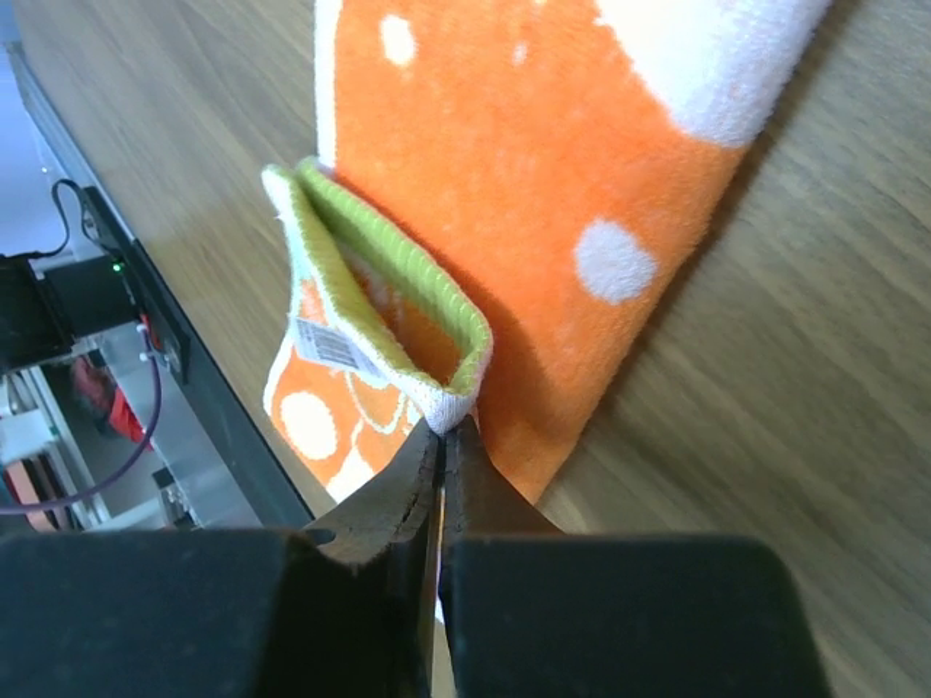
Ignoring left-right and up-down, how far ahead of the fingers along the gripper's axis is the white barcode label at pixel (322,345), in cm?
4.3 cm
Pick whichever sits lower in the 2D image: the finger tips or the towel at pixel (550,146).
the finger tips
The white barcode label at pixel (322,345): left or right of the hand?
left
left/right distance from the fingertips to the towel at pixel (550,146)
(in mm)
22 mm right
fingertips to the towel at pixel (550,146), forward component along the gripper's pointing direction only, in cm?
2.5 cm
